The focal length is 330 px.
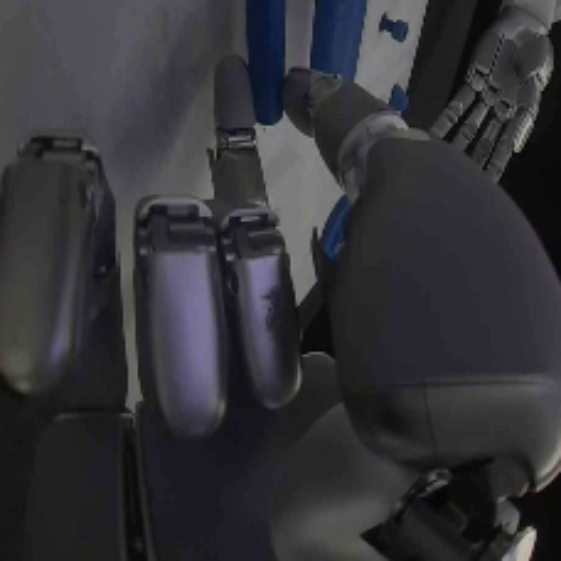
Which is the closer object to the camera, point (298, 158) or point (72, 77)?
point (72, 77)

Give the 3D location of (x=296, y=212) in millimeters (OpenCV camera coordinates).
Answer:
(13, -44, 271)

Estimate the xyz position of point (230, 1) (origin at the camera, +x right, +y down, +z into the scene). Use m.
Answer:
(-0.023, -0.091, 0.115)

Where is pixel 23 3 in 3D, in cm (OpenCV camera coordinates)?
(-7.5, -5.5, 6.2)

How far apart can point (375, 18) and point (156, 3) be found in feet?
0.563

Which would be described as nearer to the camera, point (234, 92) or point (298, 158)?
point (234, 92)

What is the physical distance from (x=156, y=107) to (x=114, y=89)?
0.021m

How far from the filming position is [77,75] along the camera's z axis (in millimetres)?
87

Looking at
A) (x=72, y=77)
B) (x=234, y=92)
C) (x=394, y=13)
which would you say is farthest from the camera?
(x=394, y=13)

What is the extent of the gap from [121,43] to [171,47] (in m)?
0.021

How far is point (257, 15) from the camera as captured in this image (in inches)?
3.99

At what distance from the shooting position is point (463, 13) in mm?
441

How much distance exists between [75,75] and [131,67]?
0.071 ft

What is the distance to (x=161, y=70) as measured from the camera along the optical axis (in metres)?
0.111

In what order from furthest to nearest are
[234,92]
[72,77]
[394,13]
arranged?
[394,13] → [234,92] → [72,77]

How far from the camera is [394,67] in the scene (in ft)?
0.931

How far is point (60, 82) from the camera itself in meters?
0.084

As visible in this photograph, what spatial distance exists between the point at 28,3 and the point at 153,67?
0.051 metres

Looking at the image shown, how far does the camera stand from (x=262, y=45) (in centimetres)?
11.1

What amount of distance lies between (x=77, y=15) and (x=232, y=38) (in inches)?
2.77

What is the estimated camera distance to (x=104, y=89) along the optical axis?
9.8 cm

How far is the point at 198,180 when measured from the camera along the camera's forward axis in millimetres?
160
